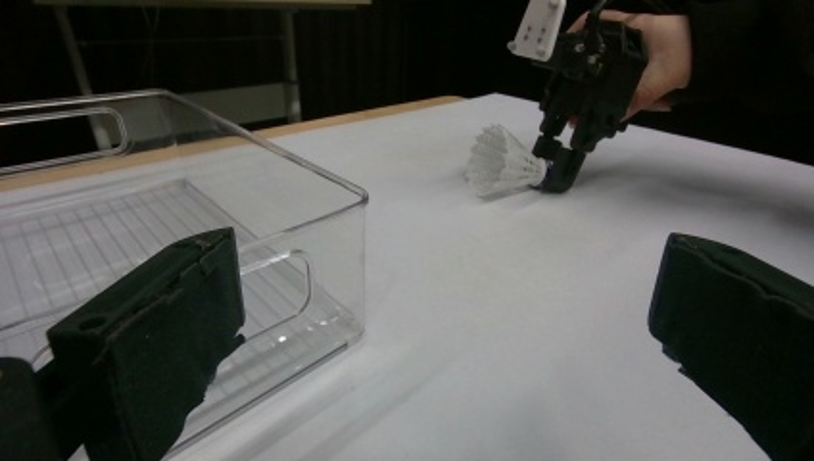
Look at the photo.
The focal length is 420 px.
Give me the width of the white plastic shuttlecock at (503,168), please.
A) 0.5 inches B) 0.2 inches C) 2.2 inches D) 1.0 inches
C) 2.2 inches
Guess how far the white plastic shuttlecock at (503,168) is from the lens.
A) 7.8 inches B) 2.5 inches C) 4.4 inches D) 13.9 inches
D) 13.9 inches
